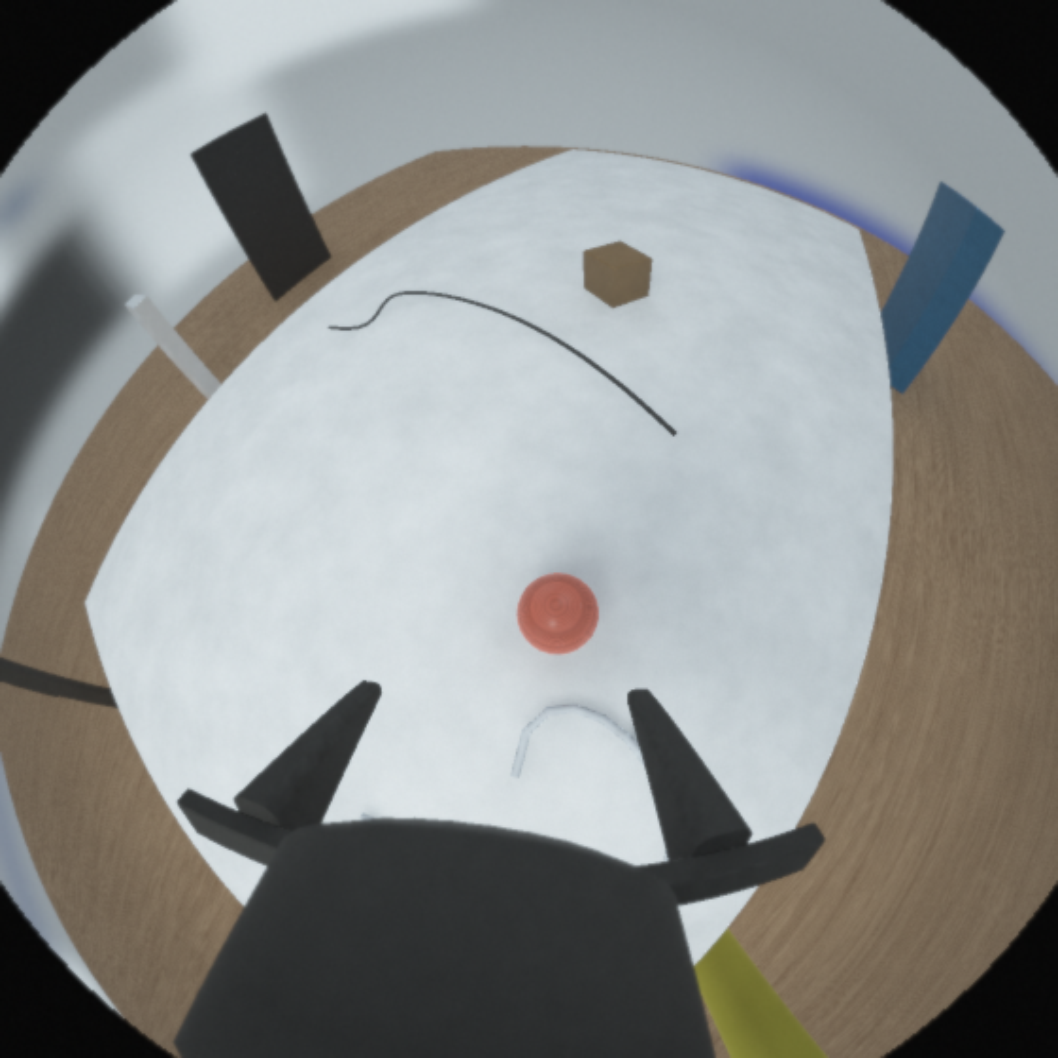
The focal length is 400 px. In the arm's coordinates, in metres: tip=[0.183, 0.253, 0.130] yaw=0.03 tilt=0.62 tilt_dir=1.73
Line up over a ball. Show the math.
Ball: at (558, 613)
Going straight down, the gripper lands at: (530, 697)
Offset right in the image ≈ 0.016 m
Offset up in the image ≈ 0.037 m
Image right, in the arm's axes = (cos(yaw), sin(yaw)) = (cos(0.03), sin(0.03)) = (1.000, 0.030)
Image up, in the arm's axes = (-sin(yaw), cos(yaw)) = (-0.030, 1.000)
Move = offset right · image right + offset up · image up = 0.016 · (1.000, 0.030) + 0.037 · (-0.030, 1.000) = (0.015, 0.037) m
Target = tip + move = (0.183, 0.253) + (0.015, 0.037) = (0.198, 0.290) m
Length of the move = √(0.015² + 0.037²) = 0.040 m
Lined up before moving (within 0.02 m)? 0.040 ≥ 0.02, so no
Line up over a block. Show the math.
Block: at (616, 273)
Going straight down, the gripper lands at: (530, 697)
Offset right in the image ≈ 0.072 m
Offset up in the image ≈ 0.305 m
Image right, in the arm's axes = (cos(yaw), sin(yaw)) = (cos(0.03), sin(0.03)) = (1.000, 0.030)
Image up, in the arm's axes = (-sin(yaw), cos(yaw)) = (-0.030, 1.000)
Move = offset right · image right + offset up · image up = 0.072 · (1.000, 0.030) + 0.305 · (-0.030, 1.000) = (0.063, 0.307) m
Target = tip + move = (0.183, 0.253) + (0.063, 0.307) = (0.246, 0.560) m
Length of the move = √(0.063² + 0.307²) = 0.313 m
Lined up before moving (within 0.02 m)? 0.313 ≥ 0.02, so no
